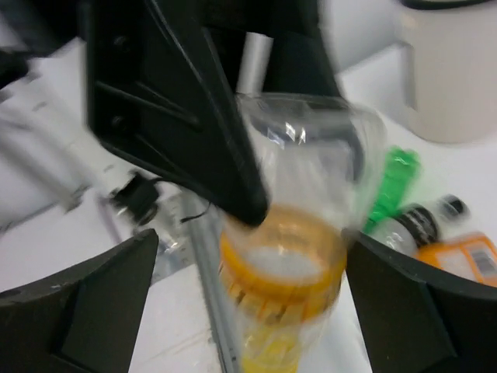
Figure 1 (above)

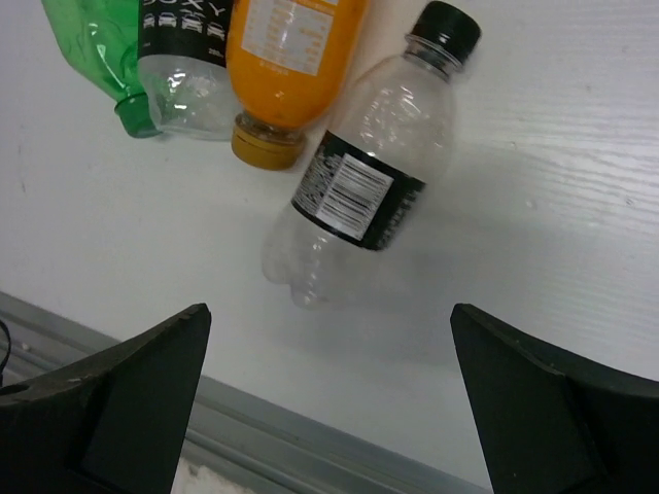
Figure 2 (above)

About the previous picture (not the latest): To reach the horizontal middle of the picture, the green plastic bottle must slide left.
